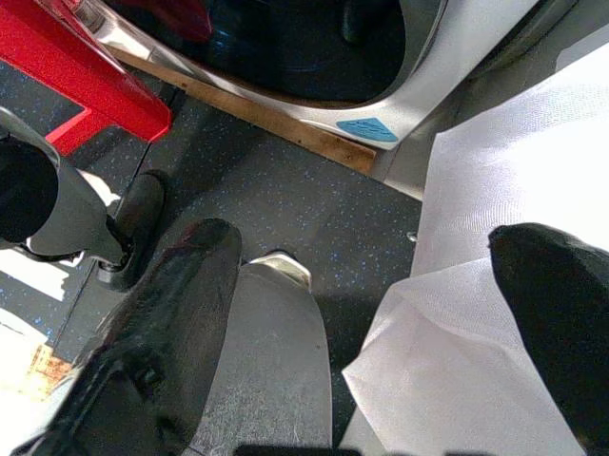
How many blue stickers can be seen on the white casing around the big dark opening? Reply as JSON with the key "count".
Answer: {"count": 1}
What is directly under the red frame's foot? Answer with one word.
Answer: Floor
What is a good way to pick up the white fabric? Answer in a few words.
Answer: Pinch a loose fold and lift
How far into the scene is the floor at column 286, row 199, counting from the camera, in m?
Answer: about 0.650 meters
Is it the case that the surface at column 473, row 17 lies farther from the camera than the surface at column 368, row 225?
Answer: no
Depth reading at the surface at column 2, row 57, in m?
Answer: about 0.399 meters
